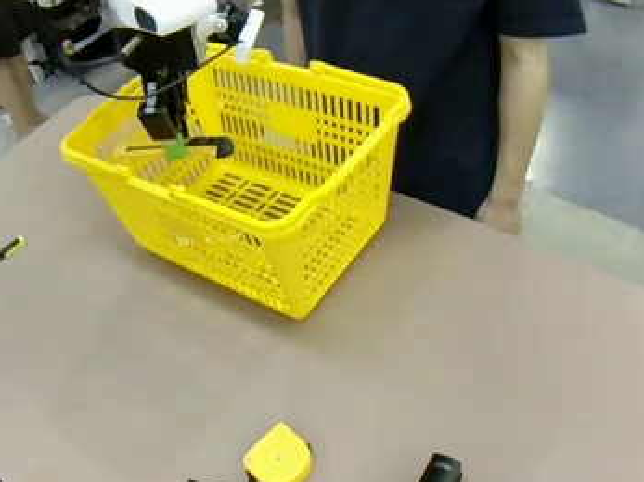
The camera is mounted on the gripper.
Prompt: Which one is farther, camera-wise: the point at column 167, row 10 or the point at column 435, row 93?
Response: The point at column 435, row 93.

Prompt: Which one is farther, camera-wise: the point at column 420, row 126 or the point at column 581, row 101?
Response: The point at column 581, row 101.

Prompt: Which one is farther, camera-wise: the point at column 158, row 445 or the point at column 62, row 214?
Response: The point at column 62, row 214.

